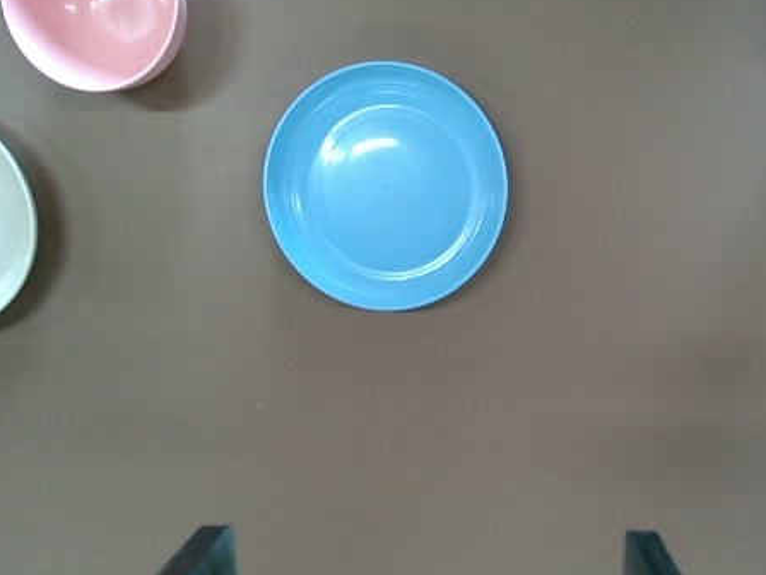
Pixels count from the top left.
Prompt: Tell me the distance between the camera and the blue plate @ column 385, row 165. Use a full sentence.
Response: The camera sees the blue plate @ column 385, row 165 at a depth of 55.5 cm.

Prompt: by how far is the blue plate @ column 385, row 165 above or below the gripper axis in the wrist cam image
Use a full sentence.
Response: To bring the jaws onto the blue plate @ column 385, row 165 vertically in the wrist view, the gripper should travel 13.1 cm up.

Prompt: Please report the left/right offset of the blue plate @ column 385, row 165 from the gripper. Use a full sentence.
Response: The arm's lateral step to align the jaws with the blue plate @ column 385, row 165 is 6.4 cm to the left.

